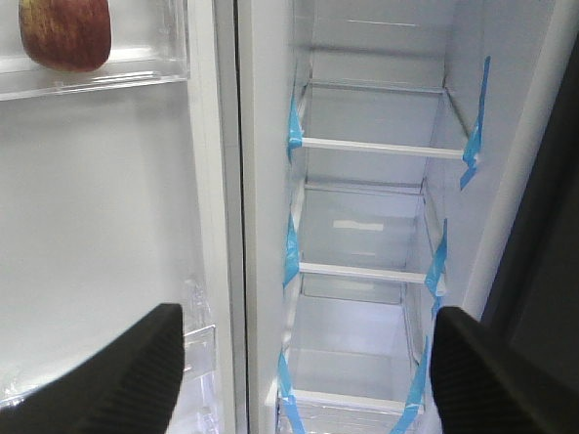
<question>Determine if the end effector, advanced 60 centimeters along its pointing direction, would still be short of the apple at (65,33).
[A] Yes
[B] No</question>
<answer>B</answer>
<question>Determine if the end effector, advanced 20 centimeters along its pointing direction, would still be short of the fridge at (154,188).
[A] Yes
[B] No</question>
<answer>A</answer>
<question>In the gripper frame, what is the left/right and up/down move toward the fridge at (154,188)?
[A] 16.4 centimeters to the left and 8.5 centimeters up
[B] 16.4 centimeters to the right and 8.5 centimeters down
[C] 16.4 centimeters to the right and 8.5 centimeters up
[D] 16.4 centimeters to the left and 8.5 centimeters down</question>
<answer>D</answer>
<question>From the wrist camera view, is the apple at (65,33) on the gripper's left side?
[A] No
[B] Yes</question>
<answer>B</answer>
